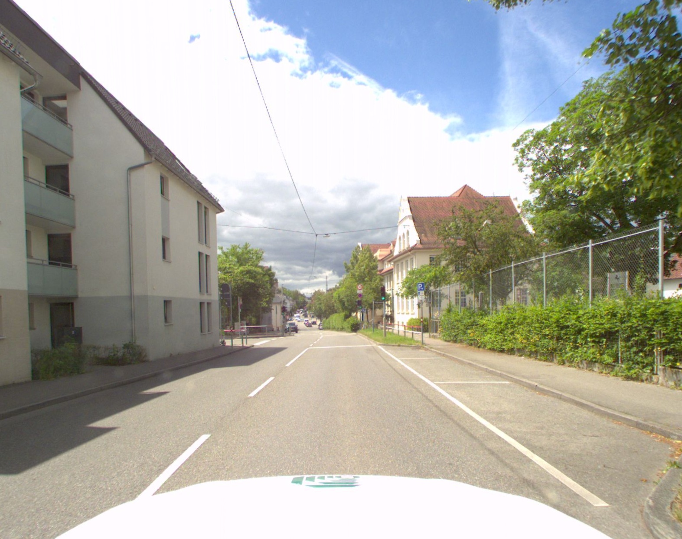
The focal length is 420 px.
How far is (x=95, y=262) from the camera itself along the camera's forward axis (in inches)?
667

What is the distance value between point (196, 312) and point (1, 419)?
1571 cm

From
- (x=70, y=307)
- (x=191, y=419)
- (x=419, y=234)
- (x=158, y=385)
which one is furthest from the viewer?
(x=419, y=234)

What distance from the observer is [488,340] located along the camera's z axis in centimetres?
1722

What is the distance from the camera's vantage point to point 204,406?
24.5ft

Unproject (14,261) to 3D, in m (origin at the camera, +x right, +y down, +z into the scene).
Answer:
(-8.50, -0.18, 10.53)

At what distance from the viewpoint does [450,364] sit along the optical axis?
14211 mm

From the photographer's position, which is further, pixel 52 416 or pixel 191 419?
pixel 52 416

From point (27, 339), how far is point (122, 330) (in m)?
6.01

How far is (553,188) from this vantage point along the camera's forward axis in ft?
12.0

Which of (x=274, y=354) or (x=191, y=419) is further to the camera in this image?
(x=274, y=354)

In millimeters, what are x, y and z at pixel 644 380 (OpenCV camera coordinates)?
(6089, 2241, 8624)

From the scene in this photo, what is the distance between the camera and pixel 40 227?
54.0ft

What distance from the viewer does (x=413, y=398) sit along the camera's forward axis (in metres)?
7.91

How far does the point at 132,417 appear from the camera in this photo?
6635 mm

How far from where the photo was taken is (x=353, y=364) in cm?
1433

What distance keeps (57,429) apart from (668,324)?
35.3 ft

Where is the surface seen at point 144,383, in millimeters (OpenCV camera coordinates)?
(-5474, 3120, 11067)

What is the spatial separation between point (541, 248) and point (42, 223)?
19575mm

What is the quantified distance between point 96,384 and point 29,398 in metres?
2.04

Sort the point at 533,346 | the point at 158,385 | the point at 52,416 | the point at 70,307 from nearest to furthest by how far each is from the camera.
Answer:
the point at 52,416, the point at 158,385, the point at 533,346, the point at 70,307

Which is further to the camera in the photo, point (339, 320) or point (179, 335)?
point (339, 320)

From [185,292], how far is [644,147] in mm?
20784
